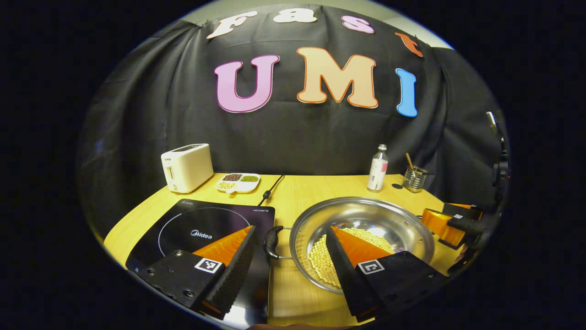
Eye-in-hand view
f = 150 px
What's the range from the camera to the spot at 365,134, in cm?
About 57 cm
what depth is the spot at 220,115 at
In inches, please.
About 22 in
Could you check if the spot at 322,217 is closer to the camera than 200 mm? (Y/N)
N
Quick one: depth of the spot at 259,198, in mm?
About 440 mm
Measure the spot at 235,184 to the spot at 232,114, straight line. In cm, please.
About 35 cm
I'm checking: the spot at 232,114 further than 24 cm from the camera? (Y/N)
Y
